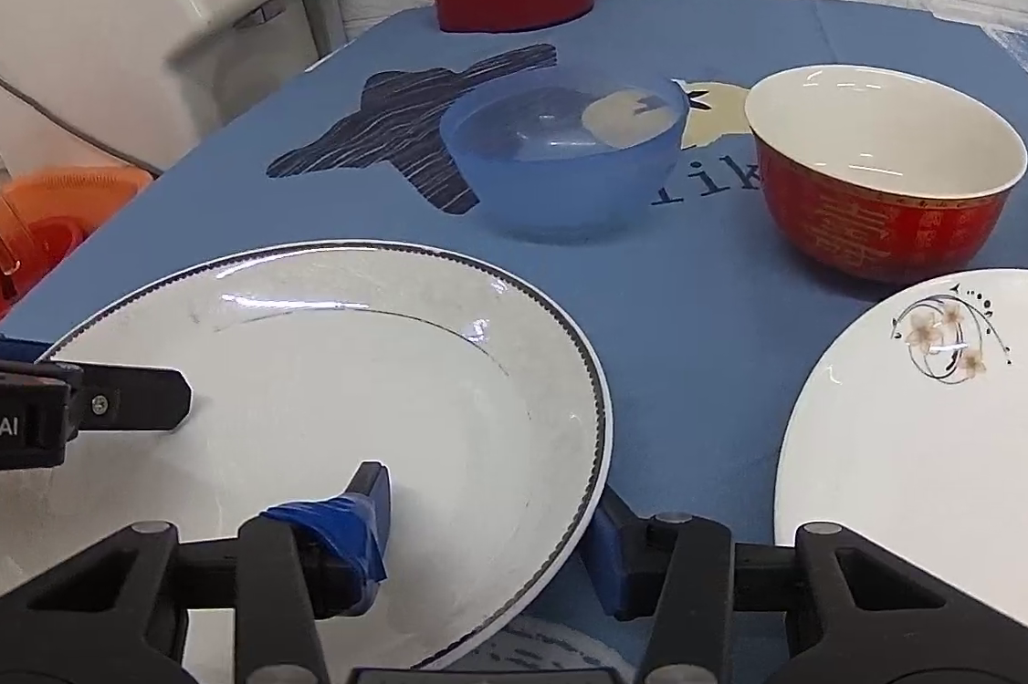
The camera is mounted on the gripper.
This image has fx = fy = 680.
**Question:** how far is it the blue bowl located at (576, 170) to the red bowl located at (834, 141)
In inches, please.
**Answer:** about 4.6 inches

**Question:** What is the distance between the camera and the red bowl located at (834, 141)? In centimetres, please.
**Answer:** about 25.2 centimetres

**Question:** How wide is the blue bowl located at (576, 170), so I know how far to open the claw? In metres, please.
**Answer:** about 0.089 metres

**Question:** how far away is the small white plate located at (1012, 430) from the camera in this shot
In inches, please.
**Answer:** about 6.1 inches

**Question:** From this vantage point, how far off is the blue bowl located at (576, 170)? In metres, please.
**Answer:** about 0.238 metres

